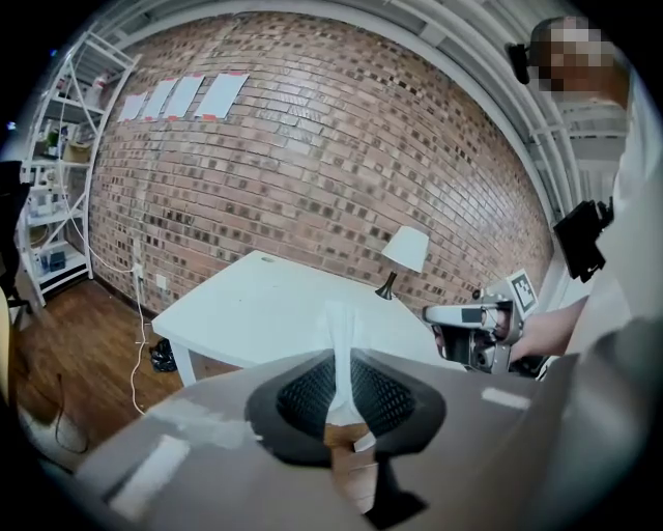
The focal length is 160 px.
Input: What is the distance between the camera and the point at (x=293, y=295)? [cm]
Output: Estimated at 48.1 cm.
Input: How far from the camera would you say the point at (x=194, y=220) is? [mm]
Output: It's roughly 643 mm from the lens.
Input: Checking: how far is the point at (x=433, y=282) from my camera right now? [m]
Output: Looks like 0.957 m.
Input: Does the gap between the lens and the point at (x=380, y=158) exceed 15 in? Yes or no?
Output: Yes.
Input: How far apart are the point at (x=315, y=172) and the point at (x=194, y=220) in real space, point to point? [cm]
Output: I get 68.5 cm.
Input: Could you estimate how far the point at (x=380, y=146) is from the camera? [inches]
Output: Depth: 26.0 in.
